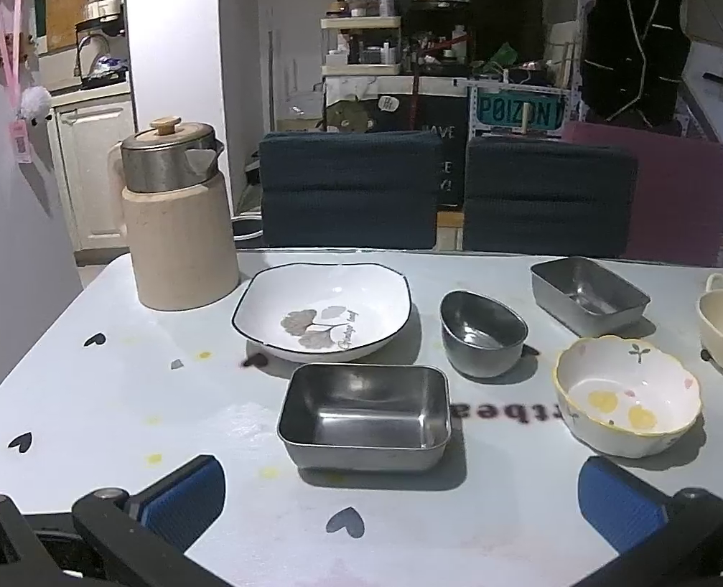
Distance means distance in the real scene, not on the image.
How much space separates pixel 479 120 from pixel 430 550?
1981 millimetres

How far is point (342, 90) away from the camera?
2.152m

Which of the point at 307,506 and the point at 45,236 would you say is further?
the point at 45,236

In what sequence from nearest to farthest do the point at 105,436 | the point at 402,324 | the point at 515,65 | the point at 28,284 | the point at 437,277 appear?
the point at 105,436 < the point at 402,324 < the point at 437,277 < the point at 28,284 < the point at 515,65

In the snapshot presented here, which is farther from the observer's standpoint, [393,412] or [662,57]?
[662,57]

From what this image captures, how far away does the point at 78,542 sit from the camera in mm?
82

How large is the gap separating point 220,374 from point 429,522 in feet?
0.889

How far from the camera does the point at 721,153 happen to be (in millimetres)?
1791

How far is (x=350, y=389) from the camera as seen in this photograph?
487 millimetres

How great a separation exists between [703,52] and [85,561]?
95.22 inches

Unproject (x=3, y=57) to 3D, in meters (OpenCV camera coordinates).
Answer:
(-0.768, -0.513, 0.872)

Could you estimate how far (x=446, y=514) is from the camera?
0.375m

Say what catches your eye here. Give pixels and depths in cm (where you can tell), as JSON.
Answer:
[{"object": "round steel bowl", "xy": [482, 331]}, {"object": "pale table", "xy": [102, 408], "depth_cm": 48.8}, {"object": "steel lid", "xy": [169, 163], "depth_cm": 58.1}]

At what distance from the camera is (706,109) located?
184.6 cm

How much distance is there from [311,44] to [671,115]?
167.4cm

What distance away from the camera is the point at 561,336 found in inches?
23.11

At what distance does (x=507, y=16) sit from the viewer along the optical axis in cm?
215.8

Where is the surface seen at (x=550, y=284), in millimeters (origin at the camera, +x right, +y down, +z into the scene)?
(218, -12, 595)
